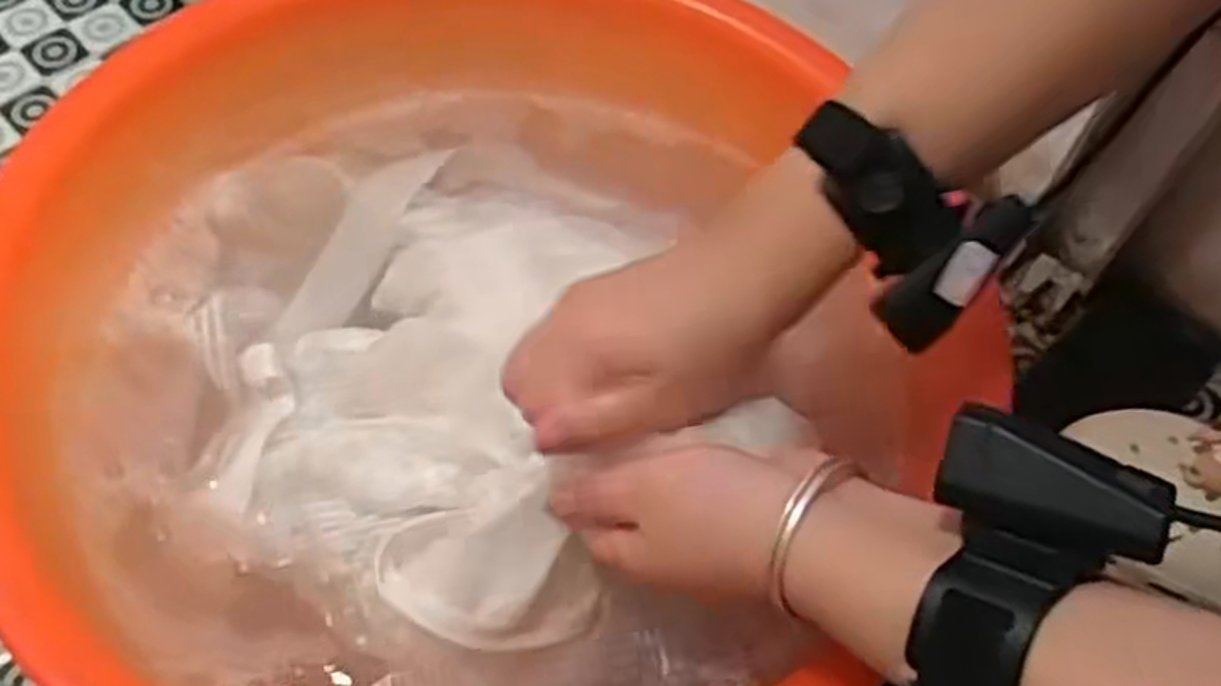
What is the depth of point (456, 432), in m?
0.48
